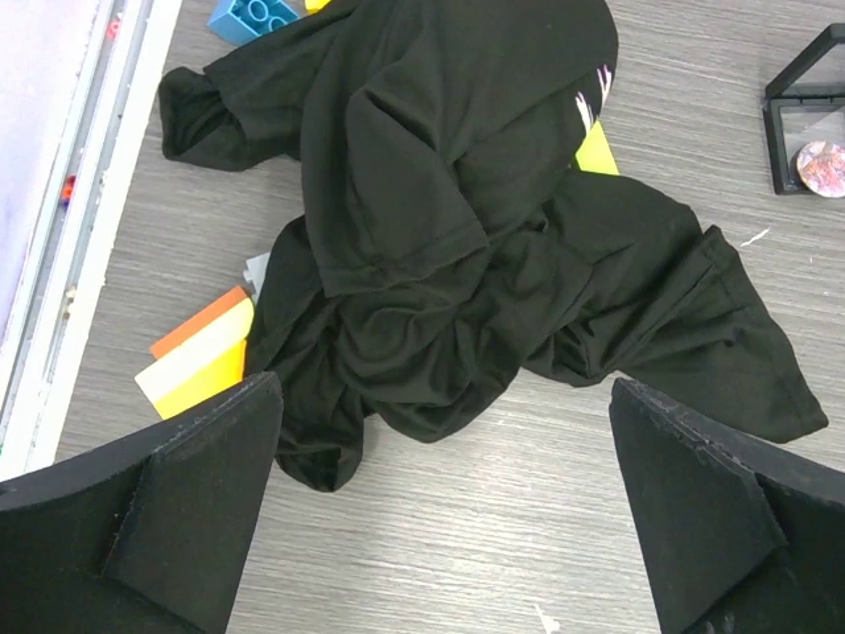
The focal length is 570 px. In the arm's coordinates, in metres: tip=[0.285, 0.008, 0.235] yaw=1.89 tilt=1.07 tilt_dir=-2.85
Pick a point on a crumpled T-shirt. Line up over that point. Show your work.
Crumpled T-shirt: at (449, 225)
Spot straight below the gripper: (428, 412)
Offset right in the picture ~ 0.009 m
Offset up in the picture ~ 0.095 m
Picture right, in the arm's axes = (cos(yaw), sin(yaw)) = (cos(1.89), sin(1.89)) = (-0.314, 0.949)
Picture up, in the arm's axes = (-sin(yaw), cos(yaw)) = (-0.949, -0.314)
Move = offset right * picture right + offset up * picture up = 0.009 * (-0.314, 0.949) + 0.095 * (-0.949, -0.314) = (-0.093, -0.021) m
Goal = tip + move = (0.285, 0.008) + (-0.093, -0.021) = (0.192, -0.013) m
Length of the move = sqrt((-0.093)**2 + (-0.021)**2) = 0.095 m
Lined up before the move (within 0.02 m)? 0.095 >= 0.02, so no
